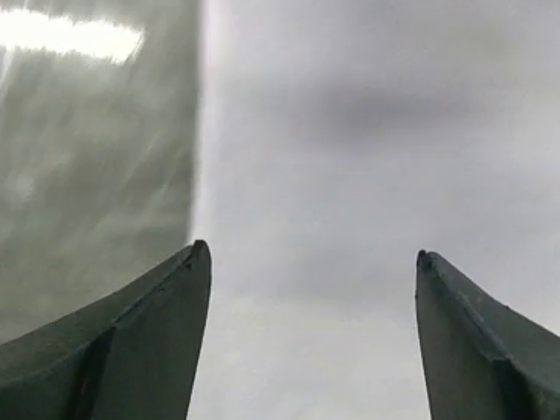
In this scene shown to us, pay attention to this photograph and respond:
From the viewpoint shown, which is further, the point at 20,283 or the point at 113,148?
the point at 20,283

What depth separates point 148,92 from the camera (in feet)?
0.701

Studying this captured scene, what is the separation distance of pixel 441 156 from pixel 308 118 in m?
0.056

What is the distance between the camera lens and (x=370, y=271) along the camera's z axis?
0.258 meters

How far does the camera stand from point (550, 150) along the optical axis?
23.4 cm

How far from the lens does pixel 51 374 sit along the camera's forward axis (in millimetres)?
75

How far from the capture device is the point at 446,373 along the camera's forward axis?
108 millimetres

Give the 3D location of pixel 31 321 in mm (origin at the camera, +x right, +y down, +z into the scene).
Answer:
(-103, 46, 260)

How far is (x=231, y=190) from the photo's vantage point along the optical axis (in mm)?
235

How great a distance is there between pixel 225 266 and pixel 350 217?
0.183 feet

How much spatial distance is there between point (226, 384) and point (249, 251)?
74mm

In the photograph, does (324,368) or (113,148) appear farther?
(324,368)

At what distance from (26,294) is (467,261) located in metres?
0.186

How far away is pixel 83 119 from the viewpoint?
0.218 m

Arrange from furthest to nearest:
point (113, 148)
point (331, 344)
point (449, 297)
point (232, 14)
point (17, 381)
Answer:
point (331, 344)
point (113, 148)
point (232, 14)
point (449, 297)
point (17, 381)

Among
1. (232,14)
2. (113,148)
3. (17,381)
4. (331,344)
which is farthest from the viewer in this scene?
(331,344)

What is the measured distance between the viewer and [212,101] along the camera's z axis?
21.6 cm

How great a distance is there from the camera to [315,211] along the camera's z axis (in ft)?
0.792

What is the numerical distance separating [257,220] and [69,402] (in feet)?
0.549

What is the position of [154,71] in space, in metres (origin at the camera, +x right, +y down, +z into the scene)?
(-0.043, -0.048, 0.210)

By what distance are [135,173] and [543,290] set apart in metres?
0.189

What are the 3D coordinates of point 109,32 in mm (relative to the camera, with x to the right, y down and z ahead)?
(-57, -59, 203)
